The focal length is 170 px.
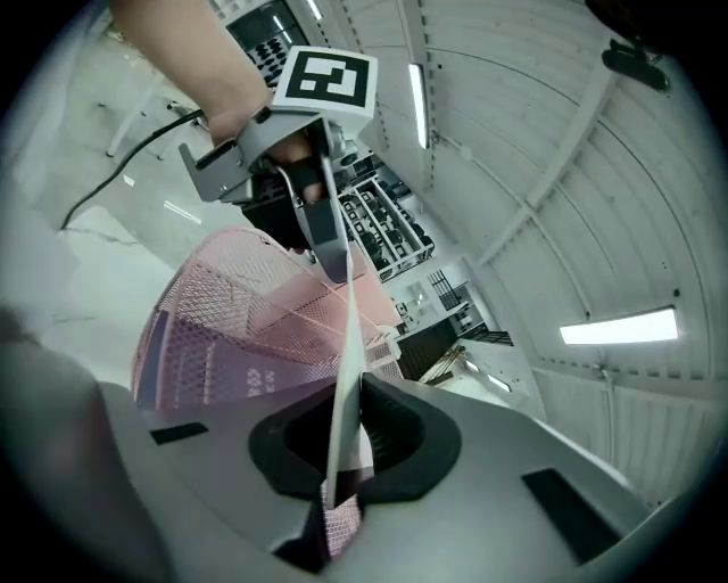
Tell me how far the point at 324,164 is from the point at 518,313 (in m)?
3.500

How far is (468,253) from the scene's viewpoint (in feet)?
9.151

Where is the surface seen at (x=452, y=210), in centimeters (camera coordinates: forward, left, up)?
(295.2, -176.8, 152.3)

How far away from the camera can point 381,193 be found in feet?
10.396

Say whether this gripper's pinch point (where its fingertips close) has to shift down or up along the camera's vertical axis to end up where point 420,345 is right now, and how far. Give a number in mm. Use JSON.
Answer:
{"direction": "down", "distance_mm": 2012}

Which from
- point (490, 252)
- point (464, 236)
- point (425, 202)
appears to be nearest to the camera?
point (490, 252)

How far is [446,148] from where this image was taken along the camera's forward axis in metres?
2.032

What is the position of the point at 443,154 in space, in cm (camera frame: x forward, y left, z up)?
(219.1, -131.1, 215.0)

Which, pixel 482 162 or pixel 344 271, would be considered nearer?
pixel 344 271

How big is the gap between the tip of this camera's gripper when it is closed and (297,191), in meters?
0.141

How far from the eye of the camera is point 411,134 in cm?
257.4

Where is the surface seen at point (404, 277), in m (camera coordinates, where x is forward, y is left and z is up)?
(3.041, -0.777, 0.200)

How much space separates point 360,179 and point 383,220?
15.410ft

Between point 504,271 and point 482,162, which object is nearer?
point 482,162

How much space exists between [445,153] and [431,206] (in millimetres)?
1182

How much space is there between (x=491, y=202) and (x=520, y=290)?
55.12 inches

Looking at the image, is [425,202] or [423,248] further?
[425,202]

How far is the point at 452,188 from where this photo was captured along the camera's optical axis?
2544mm

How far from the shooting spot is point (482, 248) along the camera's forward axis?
2.637 metres

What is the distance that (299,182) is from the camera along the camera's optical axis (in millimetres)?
123

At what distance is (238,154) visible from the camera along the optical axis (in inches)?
4.00

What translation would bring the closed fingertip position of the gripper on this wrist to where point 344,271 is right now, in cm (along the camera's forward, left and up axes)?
(5.9, 1.0, 6.9)

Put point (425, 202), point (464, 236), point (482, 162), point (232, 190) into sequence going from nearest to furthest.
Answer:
point (232, 190) < point (482, 162) < point (464, 236) < point (425, 202)

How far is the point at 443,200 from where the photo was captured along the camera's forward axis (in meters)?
3.076

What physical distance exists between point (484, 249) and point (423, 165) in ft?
6.190

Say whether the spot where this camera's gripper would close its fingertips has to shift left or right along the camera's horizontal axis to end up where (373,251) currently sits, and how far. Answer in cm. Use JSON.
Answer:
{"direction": "right", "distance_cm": 22.7}

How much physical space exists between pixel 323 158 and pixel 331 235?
6.4 cm
